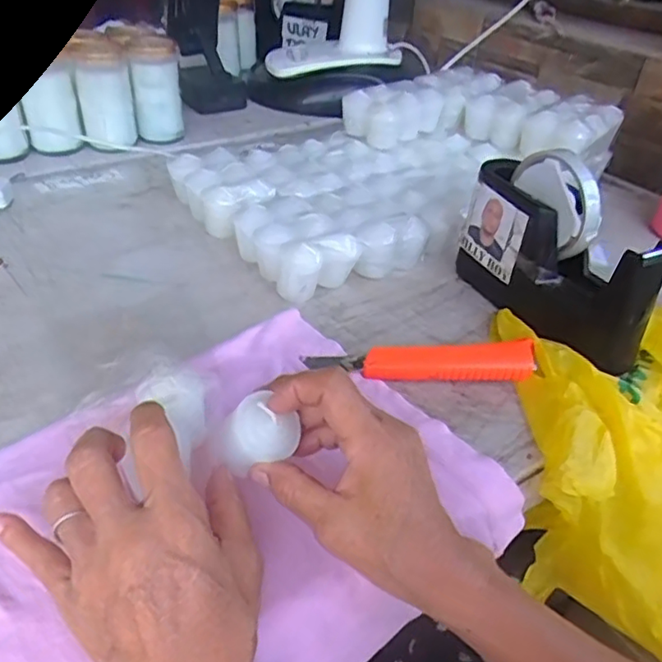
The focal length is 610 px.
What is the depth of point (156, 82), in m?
0.745
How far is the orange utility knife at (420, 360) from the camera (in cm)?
43.9
